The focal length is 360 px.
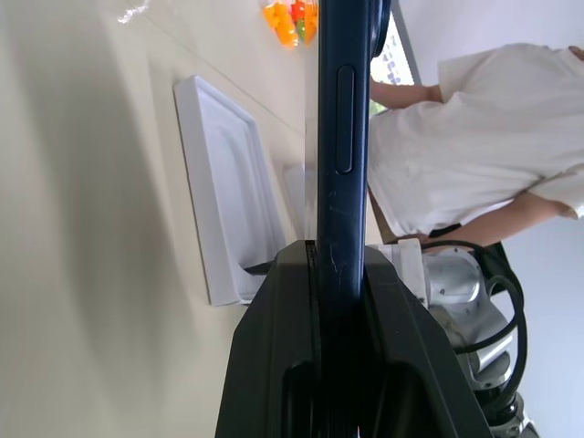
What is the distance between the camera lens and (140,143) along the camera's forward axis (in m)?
0.21

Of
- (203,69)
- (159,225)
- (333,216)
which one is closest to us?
(333,216)

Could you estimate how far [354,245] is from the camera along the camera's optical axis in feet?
0.22

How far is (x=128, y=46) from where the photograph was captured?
22.6 cm

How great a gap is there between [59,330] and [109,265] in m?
0.04

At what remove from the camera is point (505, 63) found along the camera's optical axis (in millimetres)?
876

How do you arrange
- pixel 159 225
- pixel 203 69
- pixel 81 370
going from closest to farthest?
pixel 81 370
pixel 159 225
pixel 203 69

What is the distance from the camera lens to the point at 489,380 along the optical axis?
302 mm

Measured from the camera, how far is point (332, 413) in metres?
0.07

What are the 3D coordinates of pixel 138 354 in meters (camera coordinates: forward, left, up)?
(0.165, 0.071, -0.061)

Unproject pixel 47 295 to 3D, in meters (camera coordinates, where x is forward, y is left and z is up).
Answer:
(0.138, 0.094, -0.028)

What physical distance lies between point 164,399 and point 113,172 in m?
0.12

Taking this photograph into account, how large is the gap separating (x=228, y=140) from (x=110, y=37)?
0.368 ft

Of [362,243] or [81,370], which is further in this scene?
[81,370]

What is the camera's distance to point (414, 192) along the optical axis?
35.18 inches

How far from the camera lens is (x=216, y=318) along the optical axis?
224 millimetres

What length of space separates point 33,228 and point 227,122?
0.20 meters

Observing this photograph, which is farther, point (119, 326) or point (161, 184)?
point (161, 184)

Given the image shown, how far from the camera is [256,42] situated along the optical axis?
17.50 inches

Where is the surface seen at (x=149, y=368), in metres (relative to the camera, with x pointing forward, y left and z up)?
(0.169, 0.067, -0.069)

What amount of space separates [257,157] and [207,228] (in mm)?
124

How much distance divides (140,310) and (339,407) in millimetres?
134

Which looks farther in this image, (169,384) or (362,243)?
(169,384)
